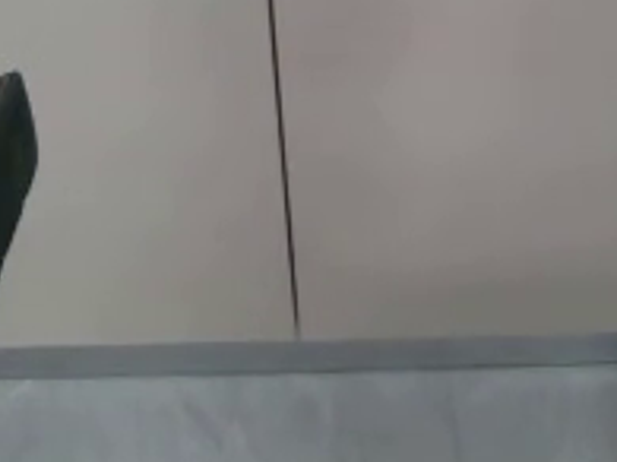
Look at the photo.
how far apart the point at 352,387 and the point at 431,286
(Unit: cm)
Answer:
18.5
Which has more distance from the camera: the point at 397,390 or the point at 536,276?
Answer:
point at 397,390
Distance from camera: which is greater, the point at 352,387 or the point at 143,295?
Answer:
point at 352,387
